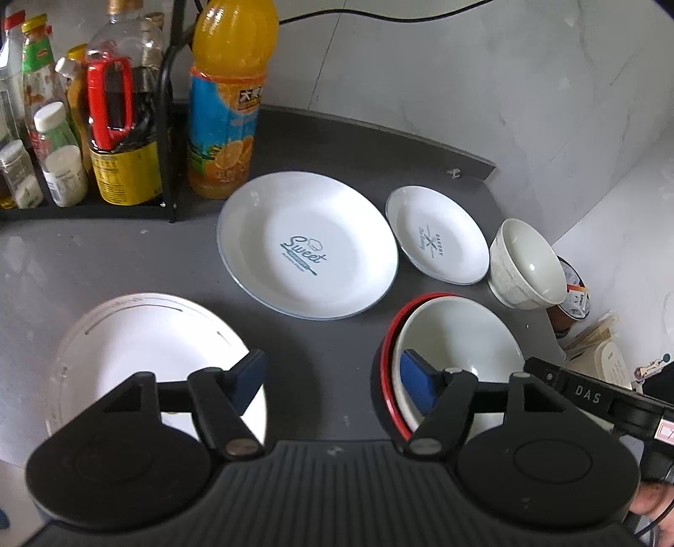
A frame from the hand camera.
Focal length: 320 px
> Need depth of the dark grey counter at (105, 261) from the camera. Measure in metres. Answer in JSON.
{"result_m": 0.282}
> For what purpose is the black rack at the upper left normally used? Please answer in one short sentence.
It is normally used to store bottles and jars of seasonings.
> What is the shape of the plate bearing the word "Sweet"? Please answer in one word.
Round
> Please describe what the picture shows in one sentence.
A black two-fingered gripper is positioned over a dark grey counter holding white plates and bowls, with a bottle of orange drink and a rack of condiments near the wall.
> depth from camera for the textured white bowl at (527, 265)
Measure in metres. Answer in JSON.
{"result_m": 0.463}
